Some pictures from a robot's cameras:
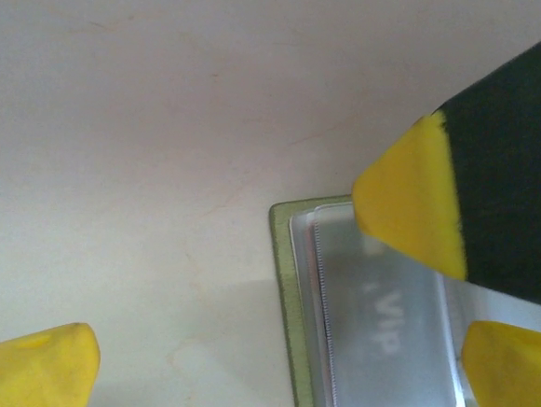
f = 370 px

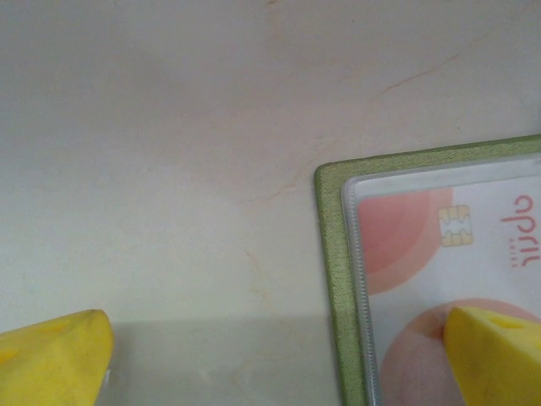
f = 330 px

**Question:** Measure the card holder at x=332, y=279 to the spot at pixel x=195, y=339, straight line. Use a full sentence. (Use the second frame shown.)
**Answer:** As the crow flies, the card holder at x=332, y=279 to the spot at pixel x=195, y=339 is 1.9 in.

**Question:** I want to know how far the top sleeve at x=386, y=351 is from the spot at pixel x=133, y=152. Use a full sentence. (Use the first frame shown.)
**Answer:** The top sleeve at x=386, y=351 and the spot at pixel x=133, y=152 are 5.1 in apart.

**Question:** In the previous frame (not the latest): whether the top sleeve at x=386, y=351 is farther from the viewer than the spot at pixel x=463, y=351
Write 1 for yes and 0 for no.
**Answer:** 1

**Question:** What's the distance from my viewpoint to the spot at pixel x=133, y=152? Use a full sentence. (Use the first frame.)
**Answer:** The z-distance from the camera to the spot at pixel x=133, y=152 is 5.8 in.

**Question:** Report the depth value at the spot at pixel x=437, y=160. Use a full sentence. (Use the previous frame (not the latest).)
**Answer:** The spot at pixel x=437, y=160 lies at roughly 2.9 in from the camera.

